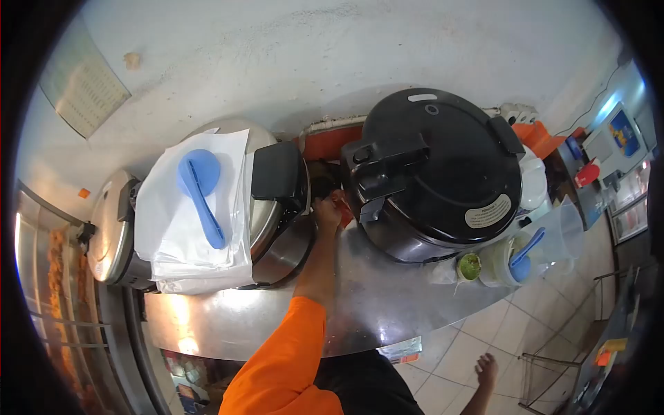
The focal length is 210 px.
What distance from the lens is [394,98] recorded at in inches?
16.13

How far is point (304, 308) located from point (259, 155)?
27.9 cm

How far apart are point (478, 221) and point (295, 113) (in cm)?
50.0

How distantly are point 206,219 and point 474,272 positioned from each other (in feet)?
2.41

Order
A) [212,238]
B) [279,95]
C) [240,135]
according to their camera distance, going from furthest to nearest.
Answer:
1. [279,95]
2. [240,135]
3. [212,238]

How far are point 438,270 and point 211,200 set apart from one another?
62.8 cm

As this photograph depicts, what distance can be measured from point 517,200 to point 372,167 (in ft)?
1.03

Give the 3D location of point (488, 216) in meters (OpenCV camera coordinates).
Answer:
(0.264, 0.015, 0.311)

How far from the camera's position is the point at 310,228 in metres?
0.65

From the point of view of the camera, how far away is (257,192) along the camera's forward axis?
33.8cm

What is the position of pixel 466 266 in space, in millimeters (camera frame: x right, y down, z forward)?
(417, 191, 591)

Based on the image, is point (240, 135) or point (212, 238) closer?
point (212, 238)

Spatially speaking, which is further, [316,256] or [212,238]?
[316,256]

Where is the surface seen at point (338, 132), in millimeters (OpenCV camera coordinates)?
(-5, -262, 708)

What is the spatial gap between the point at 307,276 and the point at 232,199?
22.1 cm

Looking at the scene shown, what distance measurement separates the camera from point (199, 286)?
295mm

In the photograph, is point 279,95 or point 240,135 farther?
point 279,95

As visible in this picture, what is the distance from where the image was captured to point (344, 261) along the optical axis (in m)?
0.65

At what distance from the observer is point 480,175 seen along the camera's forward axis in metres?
0.34

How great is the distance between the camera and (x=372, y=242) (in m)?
0.65

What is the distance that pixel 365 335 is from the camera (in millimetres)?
562

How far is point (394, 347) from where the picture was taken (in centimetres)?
110.2

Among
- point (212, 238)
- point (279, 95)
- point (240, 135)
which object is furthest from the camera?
point (279, 95)
